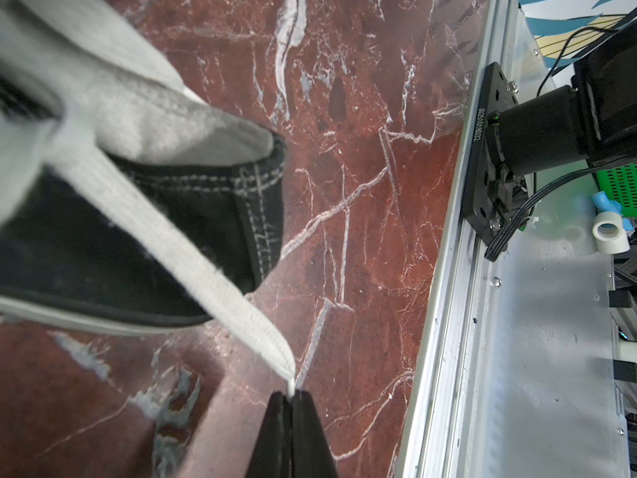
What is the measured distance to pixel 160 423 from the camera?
10.0 centimetres

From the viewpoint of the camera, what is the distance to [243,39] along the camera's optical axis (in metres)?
0.14

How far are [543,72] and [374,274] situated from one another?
0.56 metres

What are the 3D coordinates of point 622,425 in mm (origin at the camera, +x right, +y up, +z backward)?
(498, -289, -543)

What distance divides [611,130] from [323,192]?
0.738ft

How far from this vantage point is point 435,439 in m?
0.21

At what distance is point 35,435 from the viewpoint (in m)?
0.08

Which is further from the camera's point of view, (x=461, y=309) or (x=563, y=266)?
(x=563, y=266)

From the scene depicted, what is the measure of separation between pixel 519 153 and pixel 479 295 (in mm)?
128

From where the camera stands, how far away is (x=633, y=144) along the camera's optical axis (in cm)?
23.1

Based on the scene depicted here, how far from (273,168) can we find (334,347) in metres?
0.12

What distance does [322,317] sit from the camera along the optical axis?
0.509 feet

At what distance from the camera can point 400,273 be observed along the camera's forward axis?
205 mm

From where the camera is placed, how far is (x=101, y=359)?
0.295ft

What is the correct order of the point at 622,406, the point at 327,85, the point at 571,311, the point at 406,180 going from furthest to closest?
the point at 622,406
the point at 571,311
the point at 406,180
the point at 327,85

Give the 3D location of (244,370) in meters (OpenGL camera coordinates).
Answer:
(-0.032, -0.052, -0.123)

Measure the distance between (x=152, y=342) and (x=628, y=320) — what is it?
837mm

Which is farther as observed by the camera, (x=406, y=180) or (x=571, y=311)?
(x=571, y=311)

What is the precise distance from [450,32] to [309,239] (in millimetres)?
281

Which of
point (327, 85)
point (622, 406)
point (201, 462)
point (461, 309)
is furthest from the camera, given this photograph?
point (622, 406)

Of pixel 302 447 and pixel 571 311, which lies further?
pixel 571 311

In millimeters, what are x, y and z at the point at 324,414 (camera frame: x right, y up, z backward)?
(2, -82, -148)

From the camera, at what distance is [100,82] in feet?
0.21
